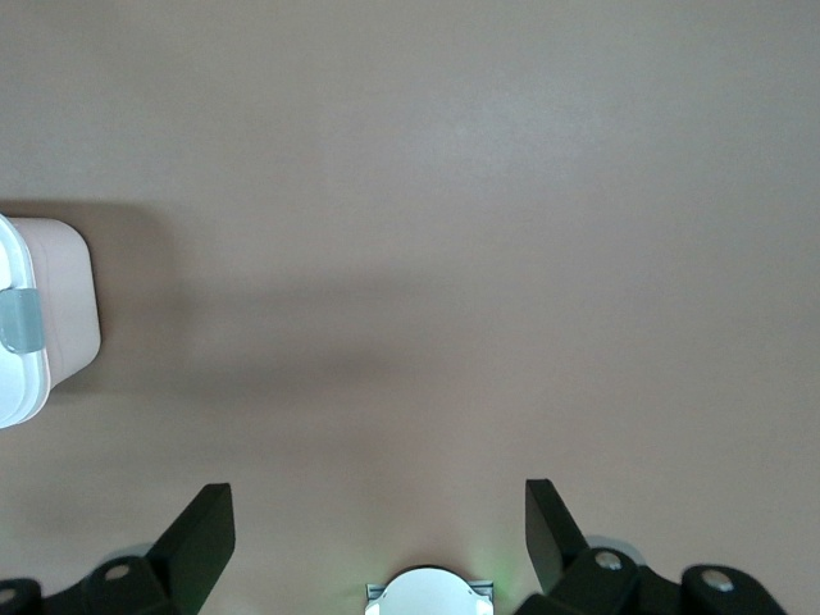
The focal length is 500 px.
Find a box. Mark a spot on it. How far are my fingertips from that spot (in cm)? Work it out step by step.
Where the fingertips would meet: pixel (380, 490), depth ≈ 16.4 cm
Box: pixel (58, 308), depth ≈ 54.6 cm
Ahead = object depth - fingertip depth = 54.6 - 16.4 = 38.2 cm
Right of the fingertips ≈ -38.3 cm
Down from the fingertips ≈ -6.1 cm
Total distance = √(ahead² + right² + down²) = √(38.2² + (-38.3)² + (-6.1)²) = 54.4 cm
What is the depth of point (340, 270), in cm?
62.6
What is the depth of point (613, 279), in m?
0.618
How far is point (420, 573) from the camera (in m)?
0.712
